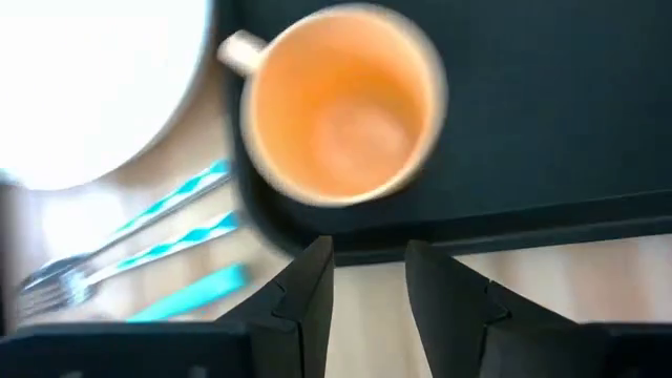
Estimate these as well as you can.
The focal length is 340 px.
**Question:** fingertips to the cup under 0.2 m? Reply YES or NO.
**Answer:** YES

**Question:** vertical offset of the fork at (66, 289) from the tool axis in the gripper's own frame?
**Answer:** Down by 0.120 m

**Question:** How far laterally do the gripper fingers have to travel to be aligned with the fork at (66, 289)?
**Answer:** Left by 0.242 m

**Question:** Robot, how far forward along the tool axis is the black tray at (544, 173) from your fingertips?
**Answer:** 0.105 m

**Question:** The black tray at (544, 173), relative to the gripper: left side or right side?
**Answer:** Right

